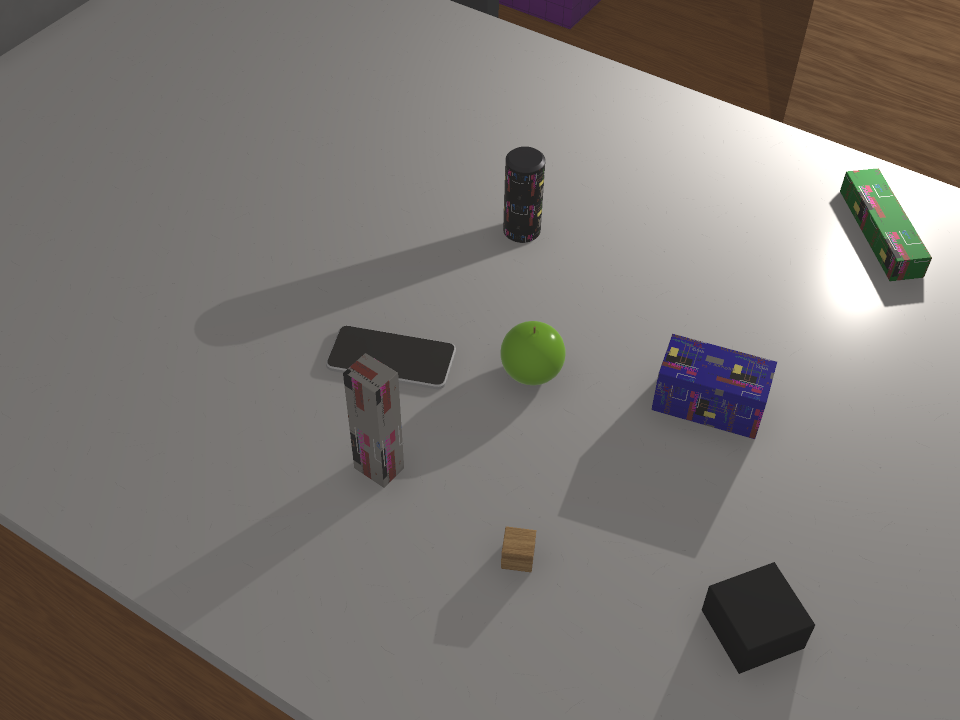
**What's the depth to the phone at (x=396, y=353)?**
About 1.48 m.

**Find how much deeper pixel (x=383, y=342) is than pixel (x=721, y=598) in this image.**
About 0.29 m.

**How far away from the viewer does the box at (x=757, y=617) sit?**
About 1.19 m.

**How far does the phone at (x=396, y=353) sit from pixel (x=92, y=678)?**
About 1.07 m.

